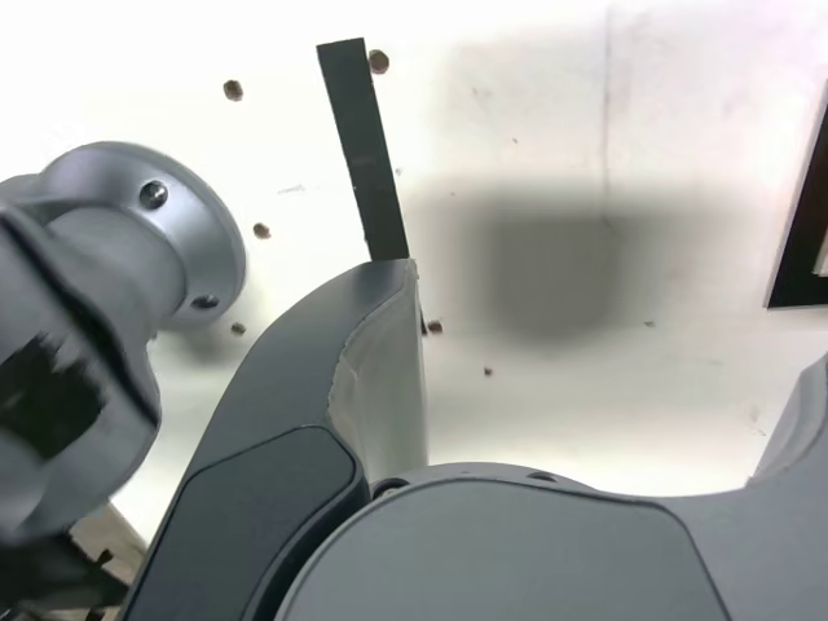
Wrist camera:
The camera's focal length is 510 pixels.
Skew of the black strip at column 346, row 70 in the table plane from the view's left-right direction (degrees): 79
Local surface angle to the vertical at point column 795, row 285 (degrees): 90
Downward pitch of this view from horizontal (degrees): 53
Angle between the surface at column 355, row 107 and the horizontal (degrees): 0
